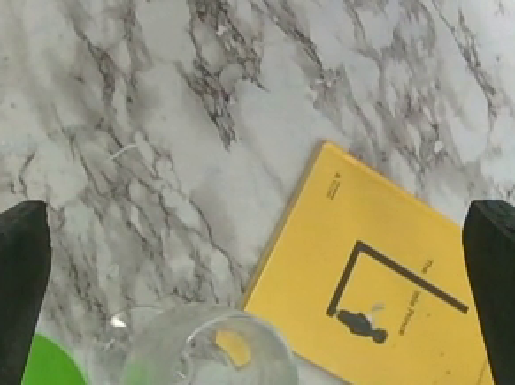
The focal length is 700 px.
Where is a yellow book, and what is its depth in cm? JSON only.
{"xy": [363, 286], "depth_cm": 50.7}
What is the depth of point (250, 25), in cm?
53.7
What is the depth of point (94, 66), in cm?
48.0
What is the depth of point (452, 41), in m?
0.62
